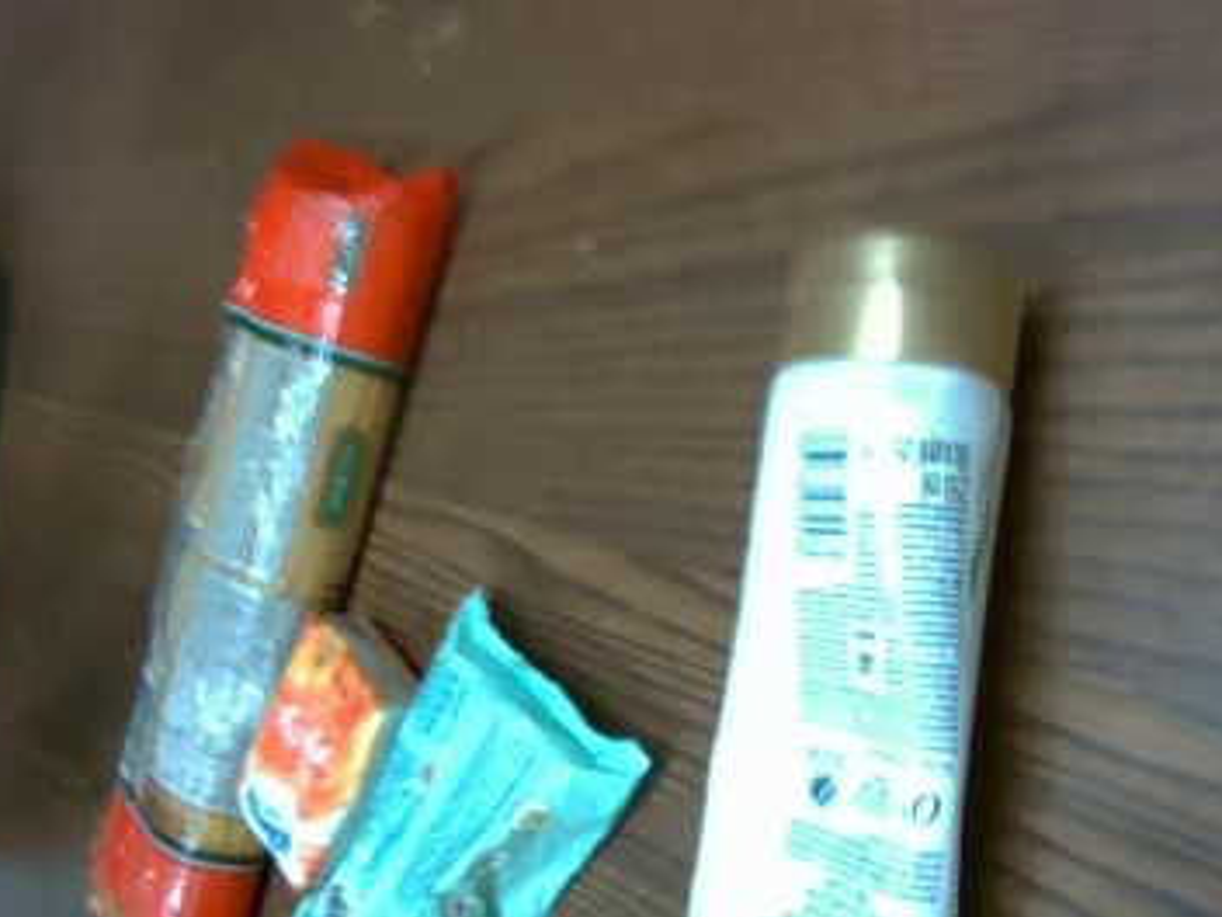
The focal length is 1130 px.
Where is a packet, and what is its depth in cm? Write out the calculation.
Position in the image: (505, 783)
Endpoints: (377, 794), (554, 904)
Span in the image = √((554 − 377)² + (904 − 794)²) = 208 px
Real span ≈ 6.1 cm
Distance = focal length × real span ÷ span in the image = 1130 × 6.1 ÷ 208 = 33.1 cm
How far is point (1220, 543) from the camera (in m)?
0.217
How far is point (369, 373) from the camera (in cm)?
37.0
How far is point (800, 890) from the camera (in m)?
0.231
